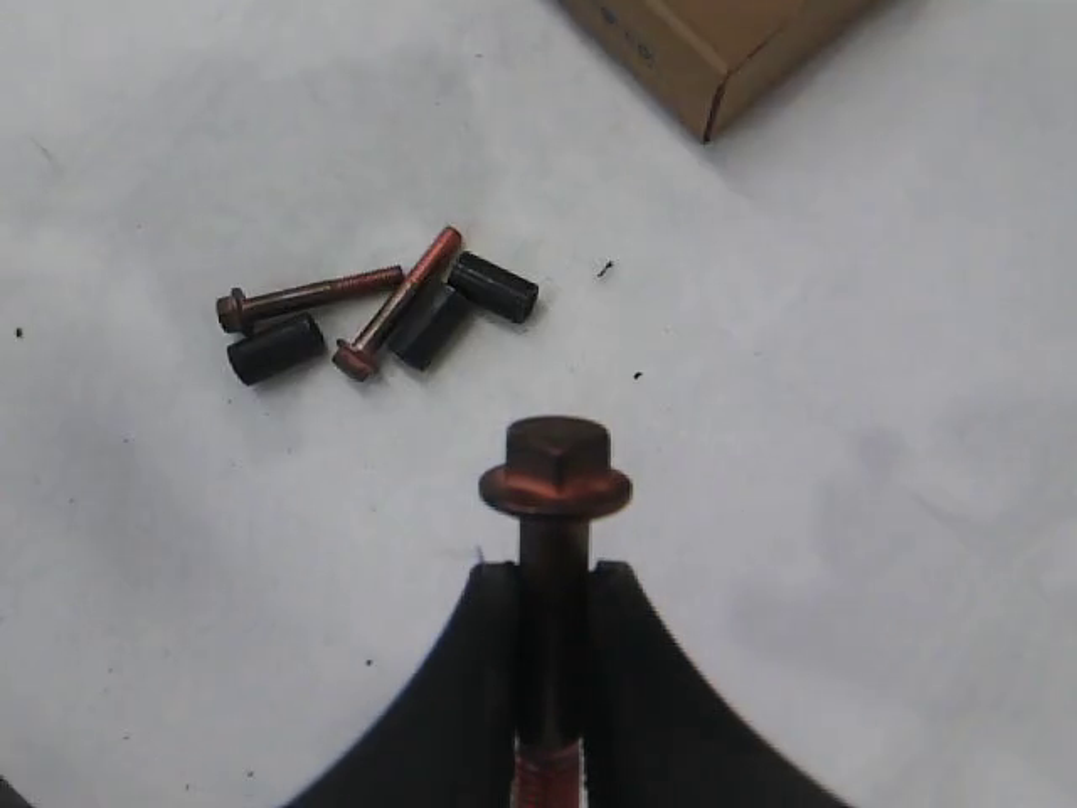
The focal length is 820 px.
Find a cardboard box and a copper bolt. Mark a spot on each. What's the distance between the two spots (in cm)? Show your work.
Cardboard box: at (709, 58), depth: about 30.5 cm
Copper bolt: at (357, 357), depth: about 31.6 cm
Gap in the image plane: about 17.3 cm
Depth gap = 31.6 - 30.5 = 1.1 cm
Total distance = sqrt(gap in the image plane^2 + depth gap^2) = sqrt(17.3^2 + 1.1^2) = 17.3 cm
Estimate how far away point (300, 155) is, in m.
0.35
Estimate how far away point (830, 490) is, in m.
0.32
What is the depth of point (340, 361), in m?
0.32
